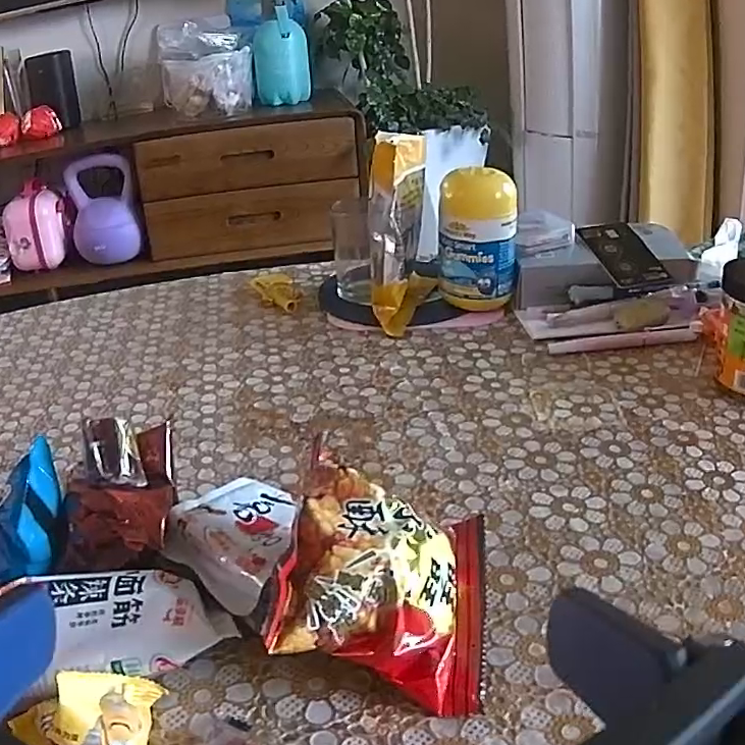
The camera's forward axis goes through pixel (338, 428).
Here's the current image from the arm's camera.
Query: What are the coordinates, in mm, of the yellow-capped bottle in a camera-centered frame with axes x right, y down, z forward?
Result: (126, -163, 543)
